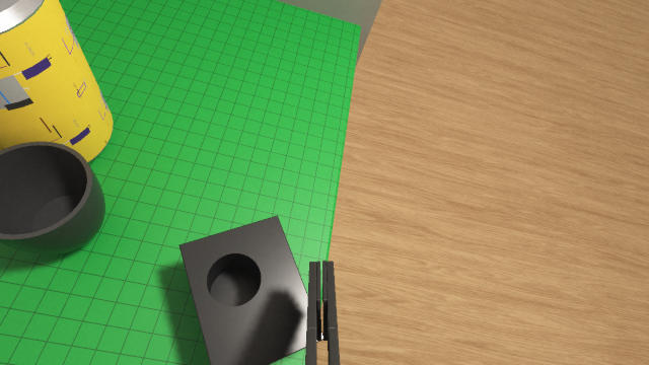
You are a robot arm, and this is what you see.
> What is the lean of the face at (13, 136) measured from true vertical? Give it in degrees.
0°
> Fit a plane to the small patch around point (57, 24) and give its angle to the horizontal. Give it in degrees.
90°
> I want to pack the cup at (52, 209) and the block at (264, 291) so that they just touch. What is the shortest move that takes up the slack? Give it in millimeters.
48 mm
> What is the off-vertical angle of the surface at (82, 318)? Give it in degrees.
90°
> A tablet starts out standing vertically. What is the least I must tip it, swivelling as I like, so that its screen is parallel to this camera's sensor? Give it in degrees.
59°
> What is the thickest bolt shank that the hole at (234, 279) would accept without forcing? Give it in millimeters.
27 mm
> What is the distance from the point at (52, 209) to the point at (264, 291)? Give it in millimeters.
140 mm
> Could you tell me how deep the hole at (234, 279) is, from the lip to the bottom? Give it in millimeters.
33 mm
